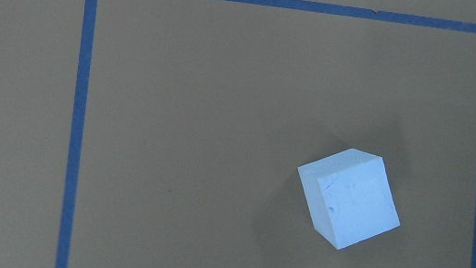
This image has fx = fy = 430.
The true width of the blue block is 7 cm.
